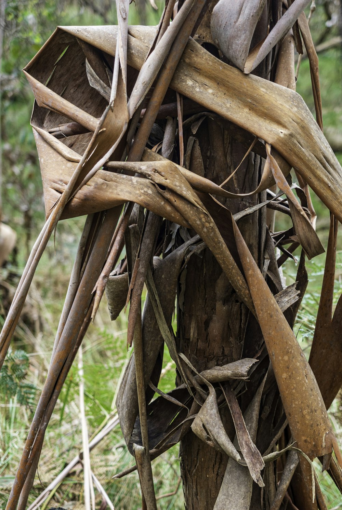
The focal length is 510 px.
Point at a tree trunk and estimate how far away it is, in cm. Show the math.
Position in the image: (216, 298)
Endpoints: (198, 508), (263, 26)
Size in the image = √((263 - 198)² + (508 - 26)²) = 486 px
Actual size ≈ 118.0 cm
Depth = focal length × actual size / size in the image = 510 × 118.0 / 486 = 123.8 cm
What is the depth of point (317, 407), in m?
1.095
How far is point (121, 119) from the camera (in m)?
1.062
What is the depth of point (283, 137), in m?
1.057
